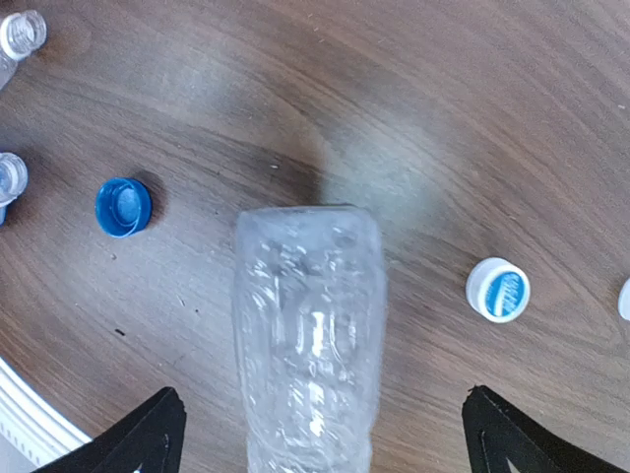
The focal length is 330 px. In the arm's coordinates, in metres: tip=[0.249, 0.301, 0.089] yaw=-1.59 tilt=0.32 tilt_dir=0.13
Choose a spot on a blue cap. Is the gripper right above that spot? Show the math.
Blue cap: at (123, 201)
Going straight down, the gripper lands at: (331, 328)
Gap right in the picture: about -0.111 m
Gap up in the picture: about 0.067 m
Picture right, in the arm's axes = (cos(yaw), sin(yaw)) = (cos(-1.59), sin(-1.59)) = (-0.019, -1.000)
Picture up, in the arm's axes = (-sin(yaw), cos(yaw)) = (1.000, -0.019)
Move = gap right * picture right + gap up * picture up = -0.111 * (-0.019, -1.000) + 0.067 * (1.000, -0.019) = (0.069, 0.110) m
Target = tip + move = (0.249, 0.301) + (0.069, 0.110) = (0.318, 0.411) m
Length of the move = sqrt(0.069^2 + 0.110^2) = 0.130 m
Lined up (within 0.02 m)? 0.130 >= 0.02, so no
